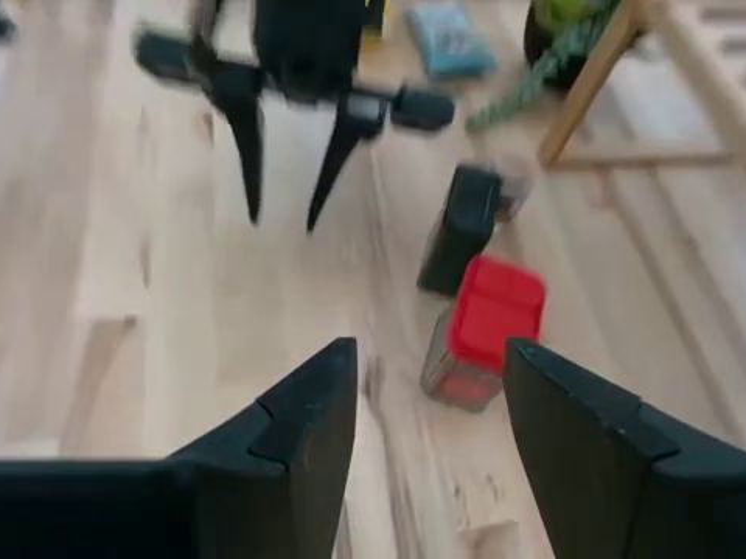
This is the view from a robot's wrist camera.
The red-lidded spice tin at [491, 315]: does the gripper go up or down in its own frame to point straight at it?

down

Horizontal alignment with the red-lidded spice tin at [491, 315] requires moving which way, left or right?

right

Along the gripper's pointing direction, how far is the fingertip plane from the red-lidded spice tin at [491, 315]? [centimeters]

15.3

